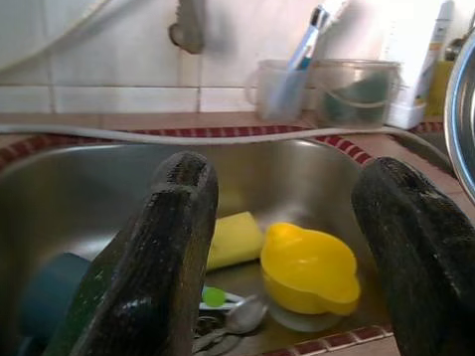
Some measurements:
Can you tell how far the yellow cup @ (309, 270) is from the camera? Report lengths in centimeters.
roughly 43.3 cm
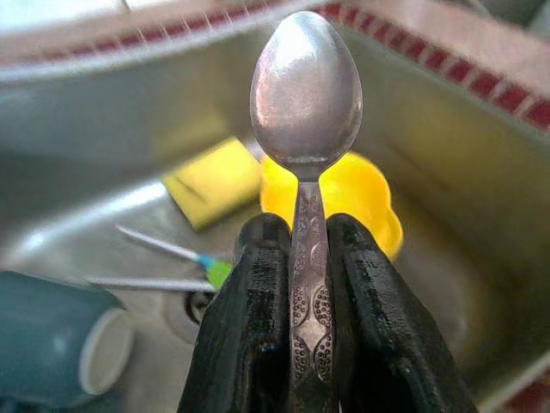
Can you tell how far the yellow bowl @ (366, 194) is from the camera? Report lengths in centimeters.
roughly 28.8 cm
